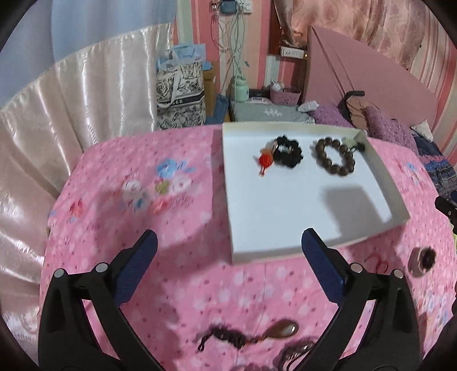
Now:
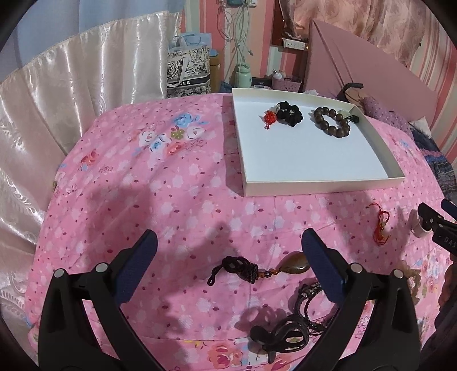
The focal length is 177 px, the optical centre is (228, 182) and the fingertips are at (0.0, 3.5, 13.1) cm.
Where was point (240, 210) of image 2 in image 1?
[229, 281]
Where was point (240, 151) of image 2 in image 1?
[228, 217]
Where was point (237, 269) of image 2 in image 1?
[225, 338]
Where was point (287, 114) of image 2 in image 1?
[285, 154]
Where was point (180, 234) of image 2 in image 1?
[170, 304]
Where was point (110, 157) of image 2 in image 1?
[96, 212]
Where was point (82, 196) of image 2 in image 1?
[74, 254]
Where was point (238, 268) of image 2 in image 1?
[225, 338]
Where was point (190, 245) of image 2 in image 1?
[180, 315]
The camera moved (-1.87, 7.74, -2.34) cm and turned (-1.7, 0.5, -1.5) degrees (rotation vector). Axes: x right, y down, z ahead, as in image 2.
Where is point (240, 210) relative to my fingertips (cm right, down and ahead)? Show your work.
Same point in image 1: (229, 281)
Lens distortion: too large to triangulate
Estimated depth ≈ 21.4 cm
Right of the camera = (x - centre x) · depth / focal length = (240 - 228) · 21.4 / 177 = 1.5 cm
Down from the camera = (y - centre y) · depth / focal length = (210 - 182) · 21.4 / 177 = 3.4 cm
From the fingertips = (right, down, depth) - fingertips = (1.5, 3.4, 21.4) - (0.0, 3.5, 13.1) = (1.5, -0.1, 8.3) cm
Between the fingers? no
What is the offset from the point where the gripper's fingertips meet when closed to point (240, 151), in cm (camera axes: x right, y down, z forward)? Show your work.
Same point in image 1: (228, 217)
Lens distortion: small
Corrected for the turn = (228, 217) rotated by (1.7, -0.5, 1.5) degrees = (226, 212)
Shift in y = 212 - 151 = 61 px
Pixels from centre = 212 - 182 = 30 px
Depth = (focal length · move down - pixels from centre · move ahead) / shift = (177 · 7.74 - 30 · (-2.34)) / 61 = (1369.98 - (-70.2)) / 61 = 1440.18 / 61 = 23.6 cm
Right of the camera = (x - centre x) · depth / focal length = (240 - 228) · 23.6 / 177 = 1.6 cm
Down from the camera = (y - centre y) · depth / focal length = (151 - 182) · 23.6 / 177 = -4.1 cm
From the fingertips = (right, down, depth) - fingertips = (1.6, -4.1, 23.6) - (0.0, 3.5, 13.1) = (1.6, -7.6, 10.5) cm
Between the fingers? no
